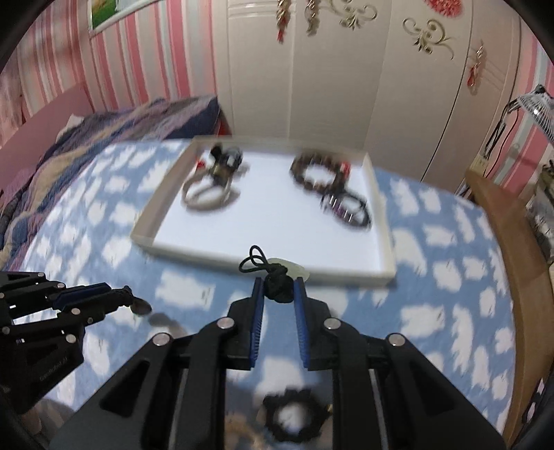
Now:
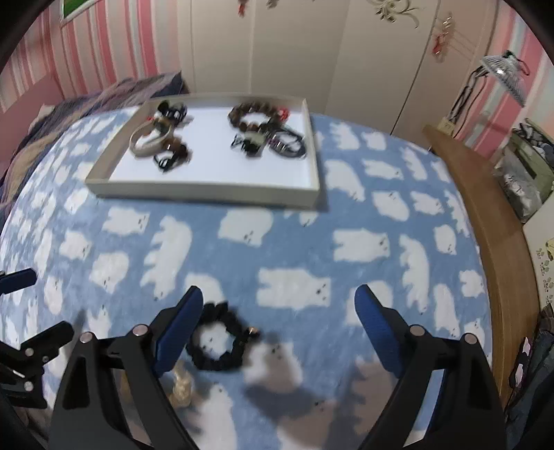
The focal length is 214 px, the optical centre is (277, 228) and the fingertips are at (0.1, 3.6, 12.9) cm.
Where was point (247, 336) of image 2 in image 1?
[326, 412]
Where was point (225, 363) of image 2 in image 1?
[305, 437]
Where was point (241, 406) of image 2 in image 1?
out of view
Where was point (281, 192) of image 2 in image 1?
[360, 278]
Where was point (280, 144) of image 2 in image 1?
[347, 213]
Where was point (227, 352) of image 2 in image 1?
[306, 427]
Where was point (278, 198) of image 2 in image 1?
[356, 280]
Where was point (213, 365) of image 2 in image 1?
[293, 439]
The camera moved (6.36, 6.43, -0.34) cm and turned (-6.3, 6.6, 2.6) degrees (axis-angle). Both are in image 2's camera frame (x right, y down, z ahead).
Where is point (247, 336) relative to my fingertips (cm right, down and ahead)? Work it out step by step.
Match in image 1: (326, 412)
Lens distortion: too large to triangulate
Depth by eye ≈ 16.5 cm
Right of the camera ≈ -2.6 cm
Down from the camera ≈ 9.2 cm
Offset = (right, down, depth) − fingertips = (-2.6, 9.2, 16.5) − (0.1, 3.6, 12.9) = (-2.7, 5.6, 3.6) cm
Would the fingertips close on that exact spot? no
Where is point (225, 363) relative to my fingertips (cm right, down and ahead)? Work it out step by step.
Match in image 1: (305, 437)
Lens distortion: too large to triangulate
Depth by eye ≈ 15.2 cm
Right of the camera ≈ -4.4 cm
Down from the camera ≈ 11.4 cm
Offset = (right, down, depth) − fingertips = (-4.4, 11.4, 15.2) − (0.1, 3.6, 12.9) = (-4.5, 7.8, 2.3) cm
Would the fingertips close on that exact spot? no
